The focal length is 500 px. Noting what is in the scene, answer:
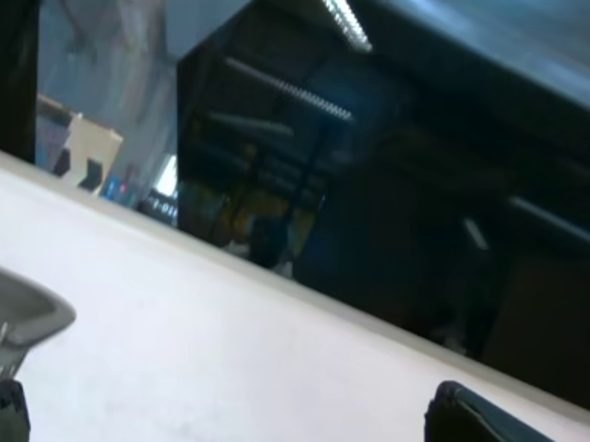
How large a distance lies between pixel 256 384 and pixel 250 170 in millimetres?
290

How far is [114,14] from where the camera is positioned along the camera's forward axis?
662 mm

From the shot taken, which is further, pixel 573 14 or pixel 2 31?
pixel 573 14

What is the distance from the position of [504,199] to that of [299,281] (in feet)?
1.105

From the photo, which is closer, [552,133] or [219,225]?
[219,225]

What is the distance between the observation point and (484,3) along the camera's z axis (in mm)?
795

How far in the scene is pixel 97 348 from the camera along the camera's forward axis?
60.6cm

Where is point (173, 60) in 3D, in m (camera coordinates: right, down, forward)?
(-0.170, -0.222, 0.681)

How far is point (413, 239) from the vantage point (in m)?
0.759

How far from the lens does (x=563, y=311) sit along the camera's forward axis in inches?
31.95

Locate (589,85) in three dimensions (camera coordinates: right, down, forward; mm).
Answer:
(443, -206, 834)

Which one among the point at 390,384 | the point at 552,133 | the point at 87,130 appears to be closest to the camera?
the point at 87,130

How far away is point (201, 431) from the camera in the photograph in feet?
2.079

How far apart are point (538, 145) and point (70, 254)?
0.699 m

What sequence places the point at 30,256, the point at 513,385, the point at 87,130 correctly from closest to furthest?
1. the point at 30,256
2. the point at 87,130
3. the point at 513,385

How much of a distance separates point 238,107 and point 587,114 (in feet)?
1.769

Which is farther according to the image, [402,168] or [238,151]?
[402,168]

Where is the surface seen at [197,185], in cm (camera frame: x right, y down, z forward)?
(-13.5, -4.9, 68.2)

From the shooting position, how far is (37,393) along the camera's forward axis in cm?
58.6

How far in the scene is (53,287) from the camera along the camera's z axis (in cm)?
59.5

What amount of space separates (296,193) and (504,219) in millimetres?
320

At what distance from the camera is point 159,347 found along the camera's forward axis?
625 mm

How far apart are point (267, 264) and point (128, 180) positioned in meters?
0.222
